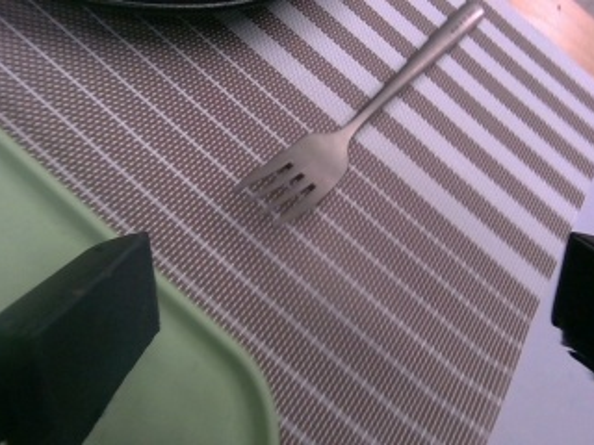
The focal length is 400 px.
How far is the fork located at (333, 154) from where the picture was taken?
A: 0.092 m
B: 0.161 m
B
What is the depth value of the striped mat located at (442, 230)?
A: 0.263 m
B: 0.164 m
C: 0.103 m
B
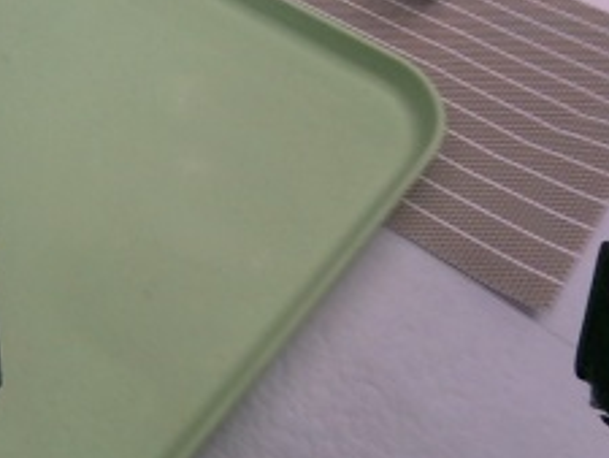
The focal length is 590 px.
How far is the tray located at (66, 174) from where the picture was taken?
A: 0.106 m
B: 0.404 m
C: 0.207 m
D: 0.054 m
C
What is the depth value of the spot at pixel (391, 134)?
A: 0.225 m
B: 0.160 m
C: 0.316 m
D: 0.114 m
A
